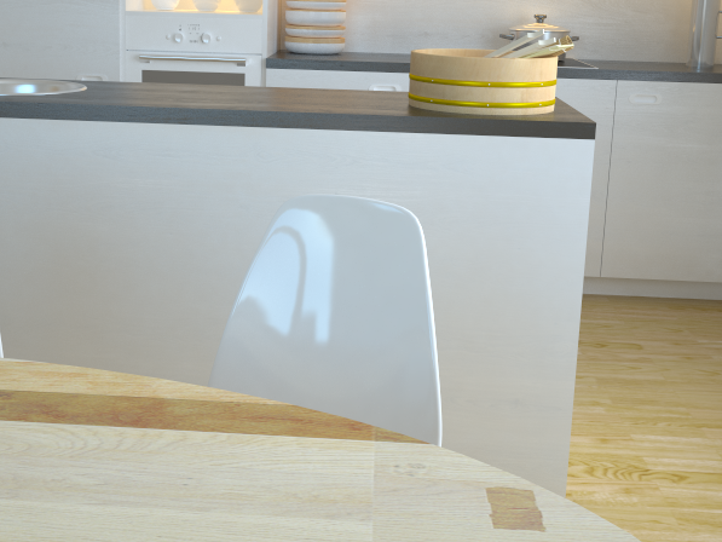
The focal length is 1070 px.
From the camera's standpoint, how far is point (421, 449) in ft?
4.13

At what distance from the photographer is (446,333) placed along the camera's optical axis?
2663 millimetres

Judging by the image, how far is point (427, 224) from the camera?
259 cm

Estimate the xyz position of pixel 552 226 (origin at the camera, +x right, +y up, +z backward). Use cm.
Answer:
(46, 11, -259)

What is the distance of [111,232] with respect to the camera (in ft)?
8.58

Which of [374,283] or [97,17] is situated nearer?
[374,283]

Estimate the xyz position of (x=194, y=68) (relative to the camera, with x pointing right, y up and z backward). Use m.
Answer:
(-0.68, 0.83, -4.31)

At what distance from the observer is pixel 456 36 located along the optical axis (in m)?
4.81

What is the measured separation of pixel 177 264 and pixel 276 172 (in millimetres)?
340

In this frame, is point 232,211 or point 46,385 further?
point 232,211

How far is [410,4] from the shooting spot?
4776mm

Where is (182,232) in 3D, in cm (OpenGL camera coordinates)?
(-44, 9, -261)

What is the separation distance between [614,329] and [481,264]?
65.6 inches

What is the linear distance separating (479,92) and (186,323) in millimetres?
921

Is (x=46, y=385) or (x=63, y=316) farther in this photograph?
(x=63, y=316)

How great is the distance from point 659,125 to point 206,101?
7.44ft

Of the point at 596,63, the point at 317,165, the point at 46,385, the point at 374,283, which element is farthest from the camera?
the point at 596,63

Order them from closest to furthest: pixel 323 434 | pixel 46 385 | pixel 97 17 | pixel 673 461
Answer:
pixel 323 434, pixel 46 385, pixel 673 461, pixel 97 17

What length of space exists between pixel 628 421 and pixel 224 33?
219 cm

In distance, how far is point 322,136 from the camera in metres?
2.54

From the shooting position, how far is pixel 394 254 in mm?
1776

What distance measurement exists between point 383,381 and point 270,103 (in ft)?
3.69

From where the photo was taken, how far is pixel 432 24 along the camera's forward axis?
4796 mm
